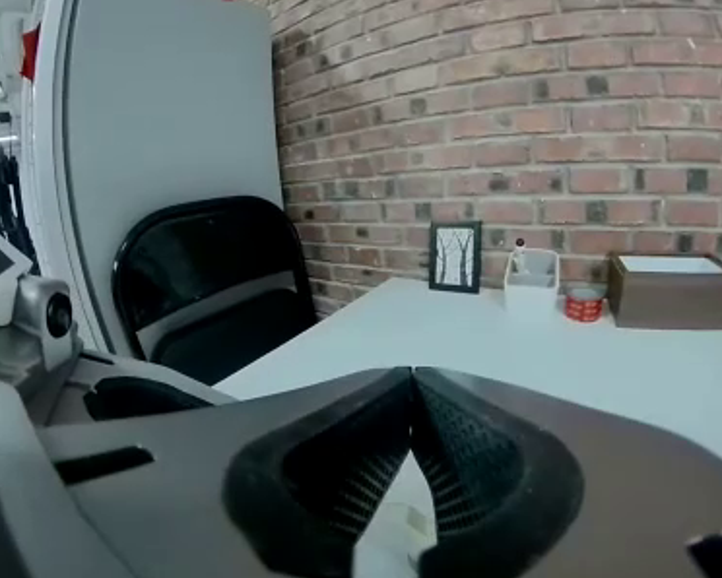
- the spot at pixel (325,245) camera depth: 83.5 centimeters
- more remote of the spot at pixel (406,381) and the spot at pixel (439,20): the spot at pixel (439,20)
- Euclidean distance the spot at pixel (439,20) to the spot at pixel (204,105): 53.7 centimeters
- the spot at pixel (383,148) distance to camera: 61.6 centimeters
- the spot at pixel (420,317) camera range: 52.5 centimeters
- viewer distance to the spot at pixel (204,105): 54.2 centimeters
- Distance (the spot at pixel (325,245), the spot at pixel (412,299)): 34.8 centimeters
